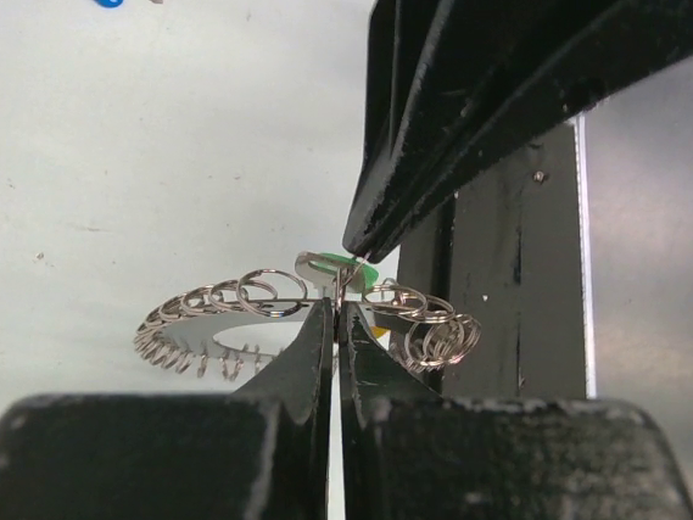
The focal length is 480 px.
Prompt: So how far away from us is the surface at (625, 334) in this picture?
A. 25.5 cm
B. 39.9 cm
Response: B

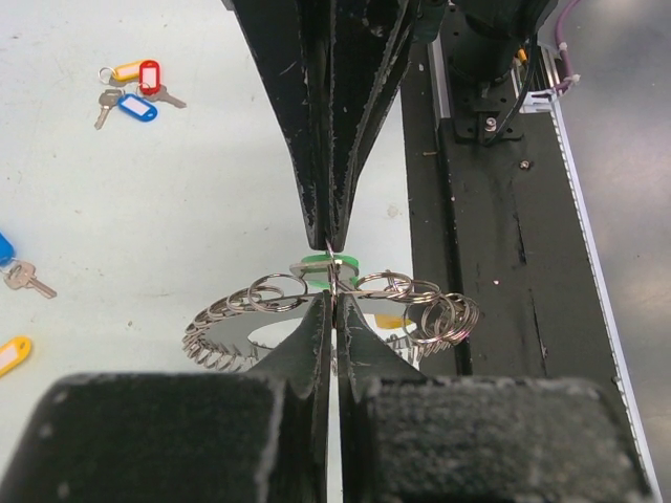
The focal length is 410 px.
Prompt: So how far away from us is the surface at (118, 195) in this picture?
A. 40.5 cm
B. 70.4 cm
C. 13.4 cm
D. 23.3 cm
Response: A

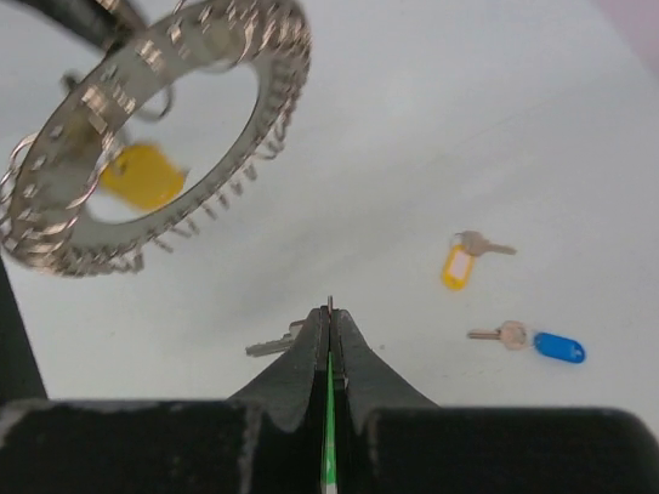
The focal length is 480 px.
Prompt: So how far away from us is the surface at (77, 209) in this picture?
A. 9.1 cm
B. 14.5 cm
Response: B

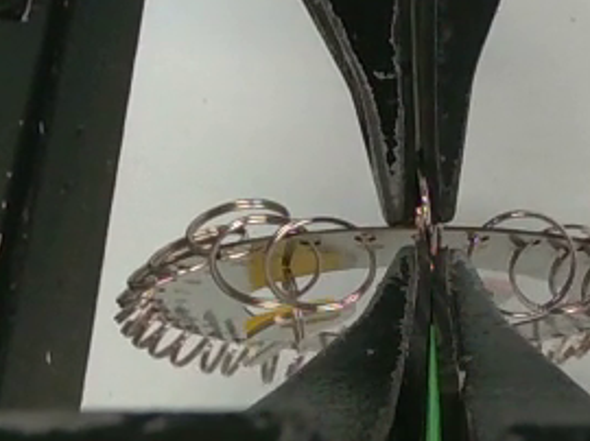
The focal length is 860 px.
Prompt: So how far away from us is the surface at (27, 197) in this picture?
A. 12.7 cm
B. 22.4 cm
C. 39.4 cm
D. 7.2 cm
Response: C

